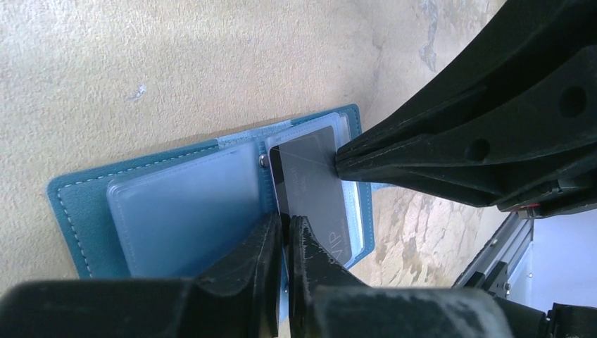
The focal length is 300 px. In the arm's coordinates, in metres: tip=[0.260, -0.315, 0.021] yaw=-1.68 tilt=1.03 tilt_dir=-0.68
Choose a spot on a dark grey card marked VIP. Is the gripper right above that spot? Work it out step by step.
Dark grey card marked VIP: at (313, 190)
Going straight down, the gripper lands at: (272, 217)
Gap right in the picture ~ 0.021 m
Gap up in the picture ~ 0.013 m
Picture right, in the arm's axes = (cos(yaw), sin(yaw)) = (cos(-1.68), sin(-1.68)) = (-0.109, -0.994)
Picture up, in the arm's axes = (-sin(yaw), cos(yaw)) = (0.994, -0.109)
Move = gap right * picture right + gap up * picture up = 0.021 * (-0.109, -0.994) + 0.013 * (0.994, -0.109) = (0.011, -0.022) m
Target = tip + move = (0.260, -0.315) + (0.011, -0.022) = (0.271, -0.337) m
Length of the move = sqrt(0.011**2 + (-0.022)**2) = 0.025 m
Lined up (within 0.02 m)? 0.025 >= 0.02, so no
